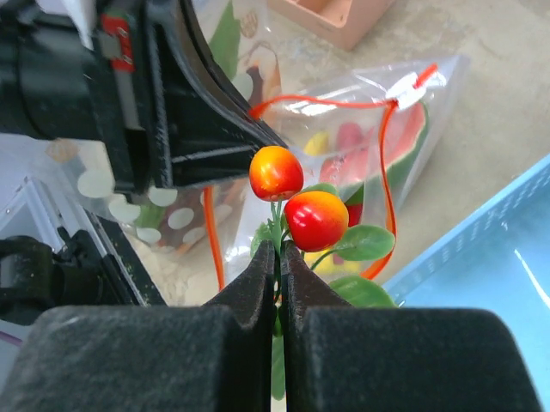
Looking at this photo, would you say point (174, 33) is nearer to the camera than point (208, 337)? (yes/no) no
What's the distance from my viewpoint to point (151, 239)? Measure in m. 0.36
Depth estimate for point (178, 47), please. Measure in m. 0.14
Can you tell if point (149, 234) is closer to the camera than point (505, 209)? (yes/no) no
